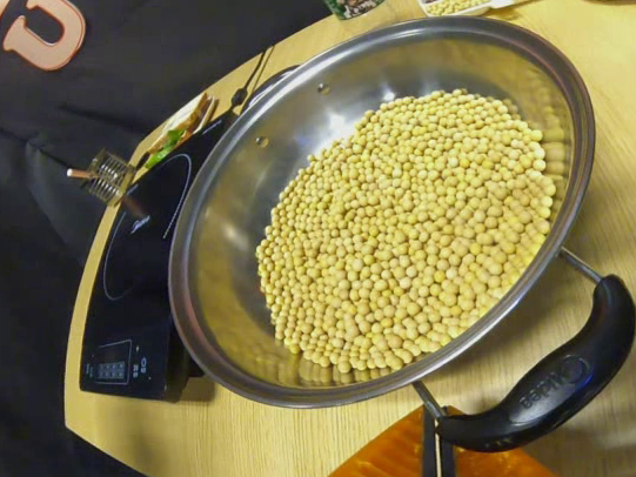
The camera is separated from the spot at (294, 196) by 0.27 m.
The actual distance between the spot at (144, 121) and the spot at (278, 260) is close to 0.81 m.
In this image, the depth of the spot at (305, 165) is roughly 0.28 m.
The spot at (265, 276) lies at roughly 0.25 m from the camera.
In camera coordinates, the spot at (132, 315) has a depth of 0.32 m.
